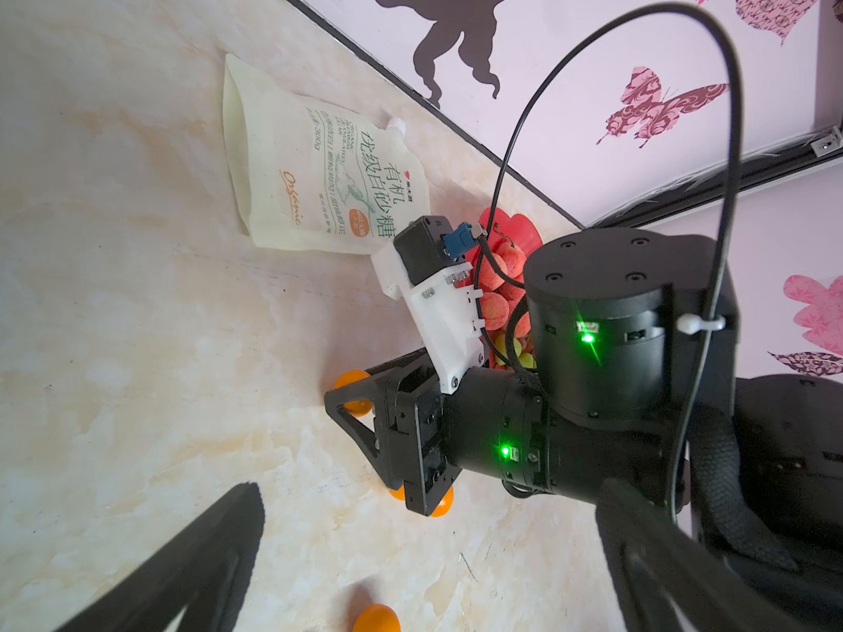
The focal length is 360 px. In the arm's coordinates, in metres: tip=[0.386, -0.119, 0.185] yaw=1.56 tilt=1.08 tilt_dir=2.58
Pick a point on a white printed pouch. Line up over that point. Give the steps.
White printed pouch: pixel (320, 176)
Going straight down, the gripper lands at: (218, 480)
Gap right in the image ≈ 0.029 m
Gap up in the image ≈ 0.211 m
Image right, in the arm's axes = (cos(yaw), sin(yaw)) = (cos(1.56), sin(1.56)) = (0.011, 1.000)
Image up, in the arm's axes = (-sin(yaw), cos(yaw)) = (-1.000, 0.011)
Move = gap right × image right + gap up × image up = 0.029 × (0.011, 1.000) + 0.211 × (-1.000, 0.011) = (-0.211, 0.031) m
New position = tip + move = (0.386, -0.119) + (-0.211, 0.031) = (0.175, -0.088) m
Length of the move = √((-0.211)² + 0.031²) = 0.213 m
Already lined up (within 0.02 m)? 0.213 ≥ 0.02, so no
